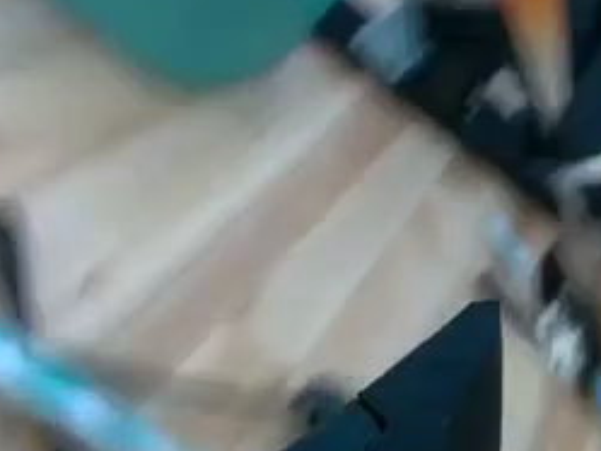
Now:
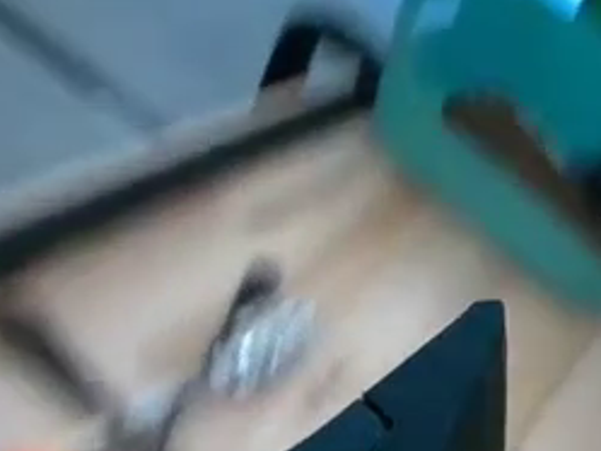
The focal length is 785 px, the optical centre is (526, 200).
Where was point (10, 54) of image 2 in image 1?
out of view
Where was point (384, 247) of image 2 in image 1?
out of view
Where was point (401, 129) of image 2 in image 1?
out of view
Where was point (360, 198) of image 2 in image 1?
out of view
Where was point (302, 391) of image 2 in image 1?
out of view
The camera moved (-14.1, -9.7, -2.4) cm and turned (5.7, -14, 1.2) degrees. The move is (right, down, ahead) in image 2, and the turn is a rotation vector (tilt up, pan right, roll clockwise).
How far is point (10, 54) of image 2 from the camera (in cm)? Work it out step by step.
In image 1: out of view, so can't triangulate
Estimated depth: about 167.2 cm
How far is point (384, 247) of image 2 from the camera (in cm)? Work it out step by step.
In image 1: out of view, so can't triangulate
Estimated depth: about 51.4 cm
